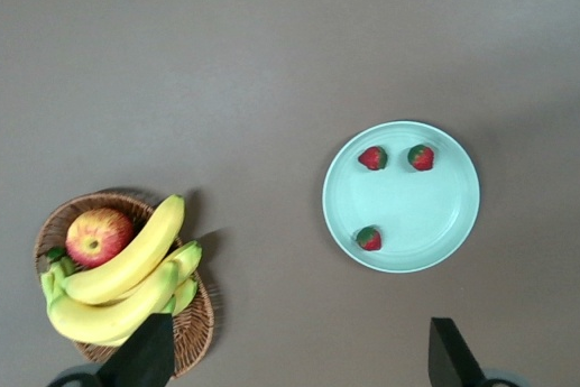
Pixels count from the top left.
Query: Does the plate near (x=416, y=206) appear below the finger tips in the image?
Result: No.
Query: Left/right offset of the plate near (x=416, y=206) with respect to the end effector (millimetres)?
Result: Centering the tool tip on the plate near (x=416, y=206) calls for a sideways translation of 124 millimetres right.
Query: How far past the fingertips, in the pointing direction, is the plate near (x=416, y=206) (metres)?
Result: Counting only the direction the gripper points, the plate near (x=416, y=206) is ahead of the jaw tips by 0.413 metres.
